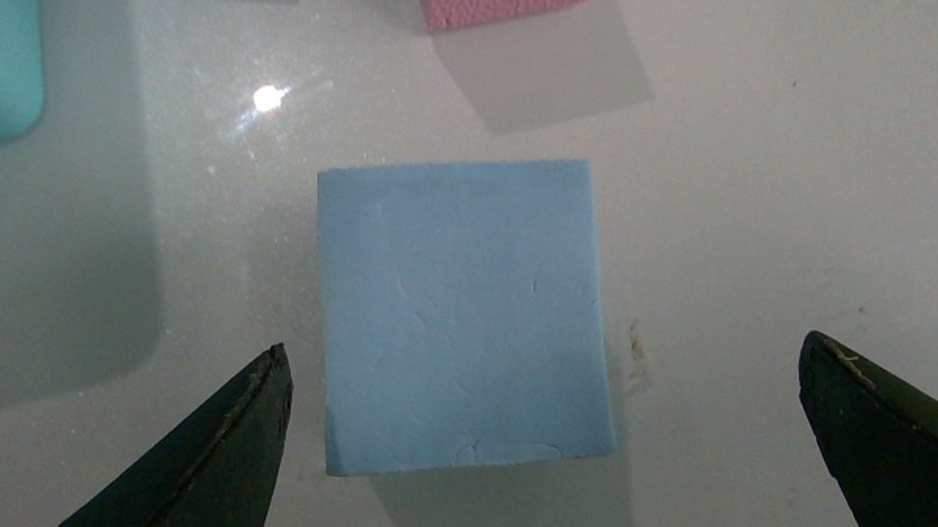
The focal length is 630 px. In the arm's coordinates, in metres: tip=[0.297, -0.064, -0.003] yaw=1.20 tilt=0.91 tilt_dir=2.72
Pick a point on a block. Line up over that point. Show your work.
Block: at (463, 310)
Going straight down, the gripper lands at: (507, 358)
Gap right in the image ≈ -0.009 m
Gap up in the image ≈ 0.008 m
Image right, in the arm's axes = (cos(yaw), sin(yaw)) = (cos(1.20), sin(1.20)) = (0.362, 0.932)
Image up, in the arm's axes = (-sin(yaw), cos(yaw)) = (-0.932, 0.362)
Move = gap right × image right + gap up × image up = -0.009 × (0.362, 0.932) + 0.008 × (-0.932, 0.362) = (-0.011, -0.005) m
New position = tip + move = (0.297, -0.064) + (-0.011, -0.005) = (0.286, -0.069) m
Length of the move = √((-0.011)² + (-0.005)²) = 0.012 m
Lined up before moving (within 0.02 m)? 0.012 < 0.02, so yes
